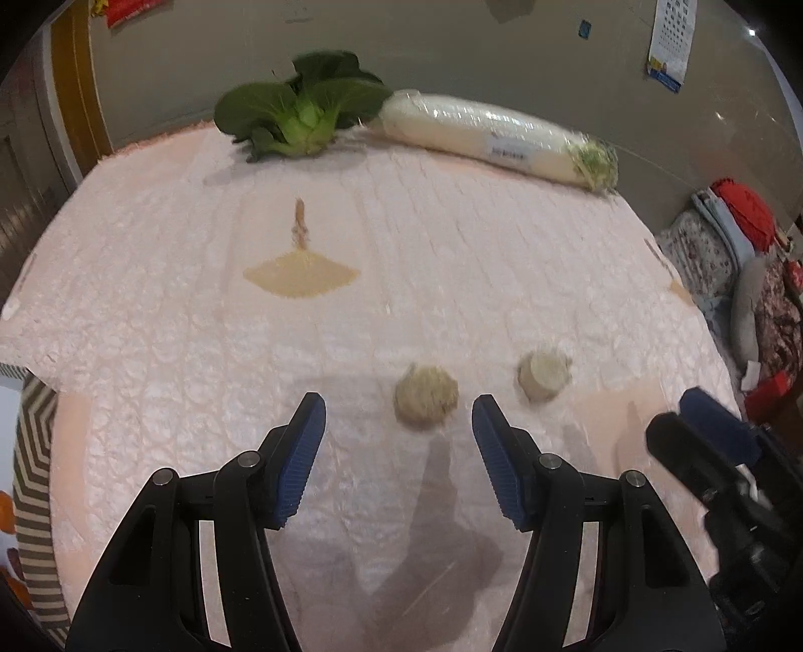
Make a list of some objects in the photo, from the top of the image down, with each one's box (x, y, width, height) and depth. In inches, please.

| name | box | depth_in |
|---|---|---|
| white daikon radish | [370, 91, 248, 100] | 10.4 |
| beige ginger piece | [243, 199, 117, 99] | 7.5 |
| beige ginger piece | [518, 349, 53, 53] | 5.9 |
| beige ginger piece | [394, 364, 65, 64] | 5.5 |

